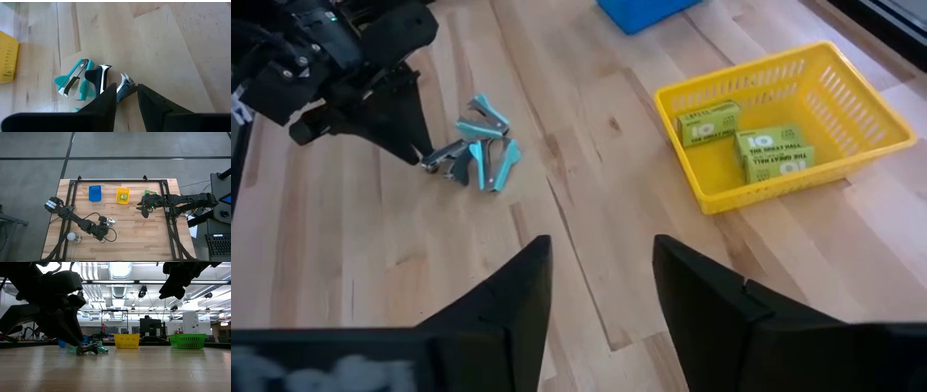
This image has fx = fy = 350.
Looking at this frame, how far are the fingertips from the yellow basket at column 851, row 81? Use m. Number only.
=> 0.283
